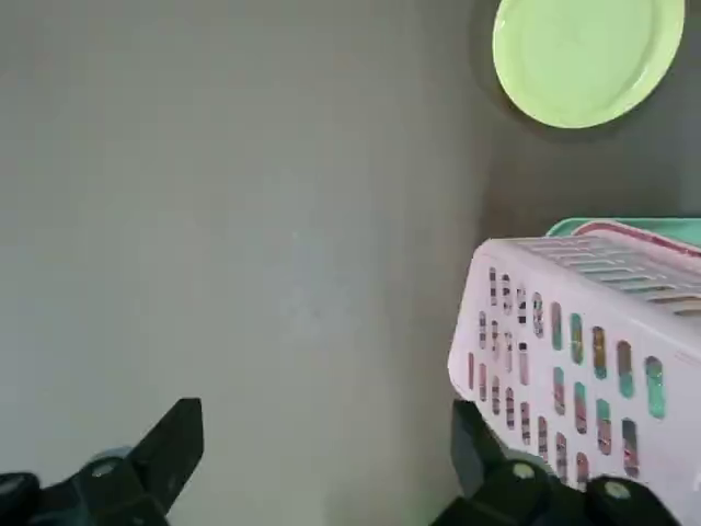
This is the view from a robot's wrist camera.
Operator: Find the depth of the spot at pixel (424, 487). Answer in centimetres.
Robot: 62.3
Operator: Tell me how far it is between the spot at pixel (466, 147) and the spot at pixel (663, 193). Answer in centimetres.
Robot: 23.2
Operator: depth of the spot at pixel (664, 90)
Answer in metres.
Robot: 0.456
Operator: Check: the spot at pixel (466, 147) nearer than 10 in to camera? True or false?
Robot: False.
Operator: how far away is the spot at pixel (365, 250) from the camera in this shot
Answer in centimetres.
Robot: 53.7
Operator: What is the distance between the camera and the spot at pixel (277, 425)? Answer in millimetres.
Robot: 620
